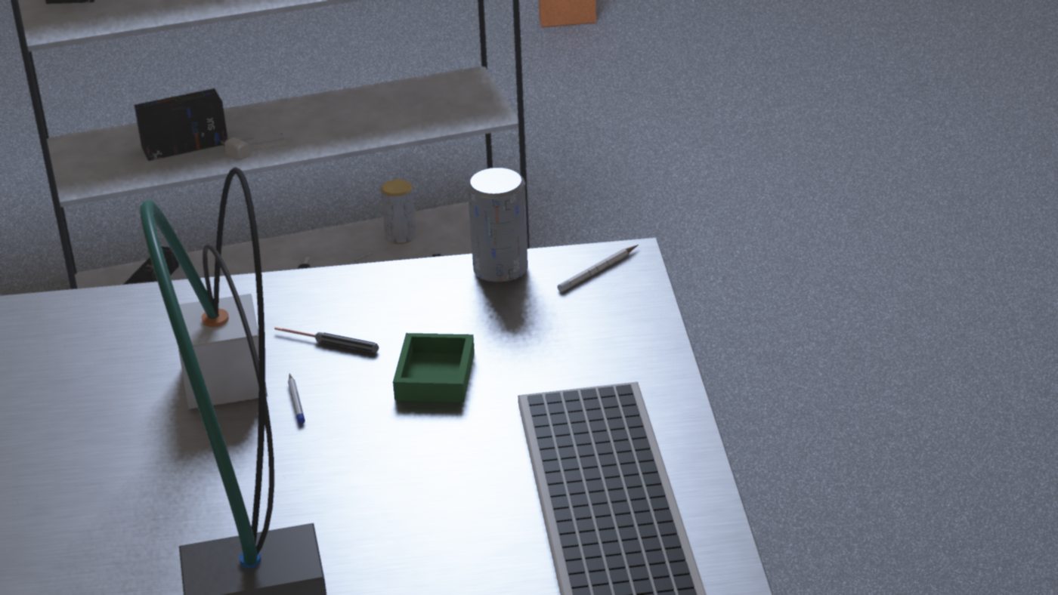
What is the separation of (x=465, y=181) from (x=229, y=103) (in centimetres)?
71.8

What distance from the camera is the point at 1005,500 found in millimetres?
3046

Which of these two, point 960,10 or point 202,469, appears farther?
point 960,10

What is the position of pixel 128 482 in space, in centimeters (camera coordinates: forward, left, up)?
(184.4, 40.8, -18.8)

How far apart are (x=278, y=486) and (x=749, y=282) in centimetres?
195.1

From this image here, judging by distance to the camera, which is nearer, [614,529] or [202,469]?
[614,529]

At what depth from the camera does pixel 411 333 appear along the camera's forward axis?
6.582 feet

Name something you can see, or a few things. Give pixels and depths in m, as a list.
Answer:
- pencil [595,269]: 2.135 m
- screwdriver [338,340]: 2.026 m

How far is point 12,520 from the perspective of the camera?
5.902ft

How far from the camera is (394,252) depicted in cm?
376.2

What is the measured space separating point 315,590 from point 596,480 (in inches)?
13.16

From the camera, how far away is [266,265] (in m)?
3.738

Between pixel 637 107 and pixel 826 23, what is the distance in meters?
0.667

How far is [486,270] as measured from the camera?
83.54 inches

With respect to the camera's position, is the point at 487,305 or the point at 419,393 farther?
the point at 487,305

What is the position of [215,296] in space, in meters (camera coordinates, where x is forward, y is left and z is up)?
(1.920, 0.332, 0.001)

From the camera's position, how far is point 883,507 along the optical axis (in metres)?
3.043

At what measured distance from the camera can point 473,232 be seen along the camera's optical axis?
2.108 metres
